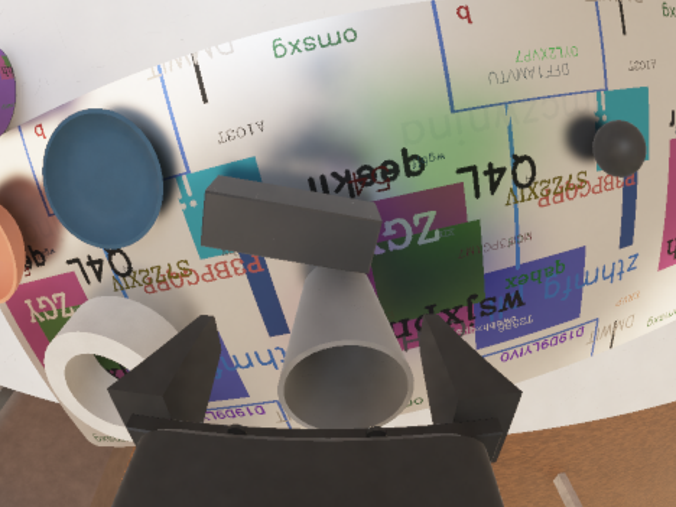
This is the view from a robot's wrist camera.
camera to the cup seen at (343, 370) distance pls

The cup seen at (343, 370) sits about 248 mm away.

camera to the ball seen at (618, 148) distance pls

The ball seen at (618, 148) sits about 212 mm away.

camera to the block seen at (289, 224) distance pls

The block seen at (289, 224) sits about 224 mm away.

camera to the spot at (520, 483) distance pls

The spot at (520, 483) sits about 1929 mm away.

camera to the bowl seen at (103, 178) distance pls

The bowl seen at (103, 178) sits about 237 mm away.

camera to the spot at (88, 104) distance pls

The spot at (88, 104) sits about 219 mm away.

